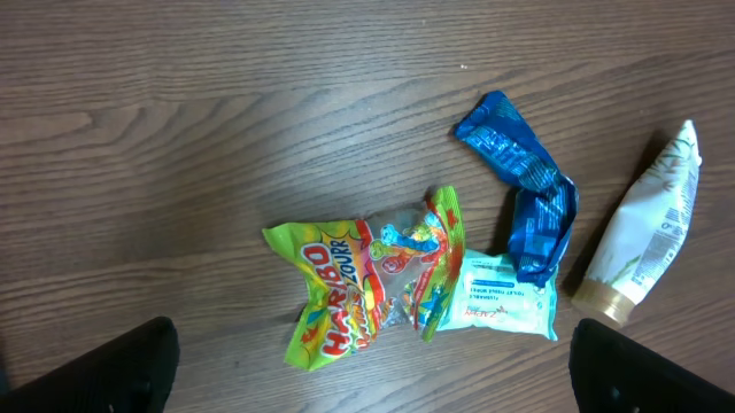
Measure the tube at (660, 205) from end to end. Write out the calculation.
Real size ≈ 19.9 cm
Endpoints: (601, 314), (697, 140)
Apparent size = √((697 − 601)² + (314 − 140)²) = 199 px
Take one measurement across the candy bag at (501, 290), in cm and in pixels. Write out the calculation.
Real size ≈ 7.0 cm
Endpoints: (498, 329), (505, 255)
Apparent size = √((505 − 498)² + (329 − 255)²) = 74 px
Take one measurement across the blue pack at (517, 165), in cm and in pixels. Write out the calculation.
Real size ≈ 16.1 cm
Endpoints: (487, 95), (559, 262)
Apparent size = √((559 − 487)² + (262 − 95)²) = 182 px
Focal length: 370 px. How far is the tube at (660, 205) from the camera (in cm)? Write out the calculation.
Depth = focal length × real size / apparent size = 370 × 19.9 / 199 = 37.0 cm
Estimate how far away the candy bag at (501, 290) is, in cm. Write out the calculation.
Depth = focal length × real size / apparent size = 370 × 7.0 / 74 = 35.0 cm
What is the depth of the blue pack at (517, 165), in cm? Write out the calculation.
Depth = focal length × real size / apparent size = 370 × 16.1 / 182 = 32.7 cm
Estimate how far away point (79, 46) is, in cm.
28.0
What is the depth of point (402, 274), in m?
0.306
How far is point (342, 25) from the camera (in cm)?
31.5
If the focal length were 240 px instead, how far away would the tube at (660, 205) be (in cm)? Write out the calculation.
Depth = focal length × real size / apparent size = 240 × 19.9 / 199 = 24.0 cm
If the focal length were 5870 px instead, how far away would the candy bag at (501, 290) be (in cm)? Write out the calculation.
Depth = focal length × real size / apparent size = 5870 × 7.0 / 74 = 555.3 cm
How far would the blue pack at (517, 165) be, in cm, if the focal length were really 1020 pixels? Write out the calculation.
Depth = focal length × real size / apparent size = 1020 × 16.1 / 182 = 90.2 cm
